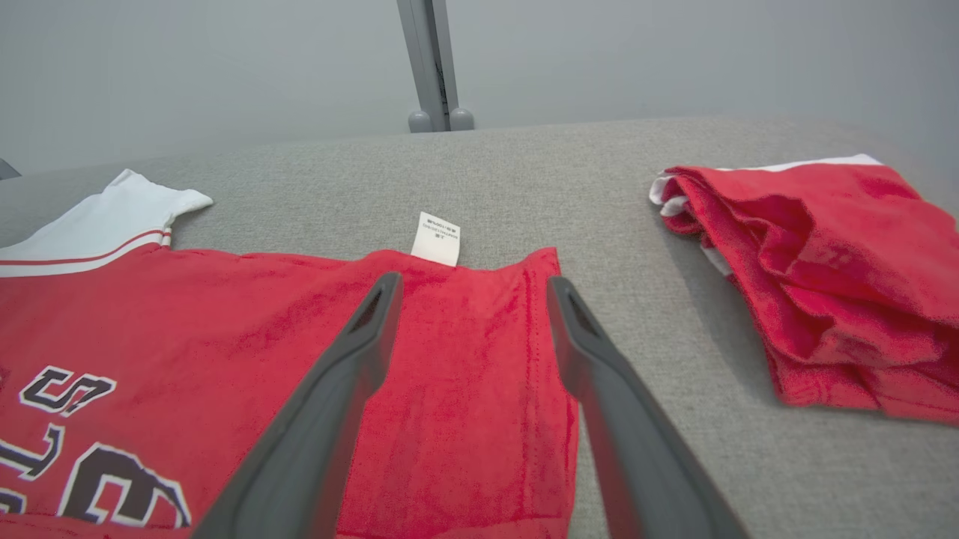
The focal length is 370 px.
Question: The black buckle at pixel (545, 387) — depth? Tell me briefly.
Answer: The camera can't see the black buckle from here.

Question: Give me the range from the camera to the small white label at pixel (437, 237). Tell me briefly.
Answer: The depth of the small white label at pixel (437, 237) is 202 mm.

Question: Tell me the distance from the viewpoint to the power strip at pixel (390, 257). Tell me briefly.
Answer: I don't see a power strip.

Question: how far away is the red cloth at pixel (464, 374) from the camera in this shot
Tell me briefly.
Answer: The red cloth at pixel (464, 374) appears at a camera distance of 164 mm.

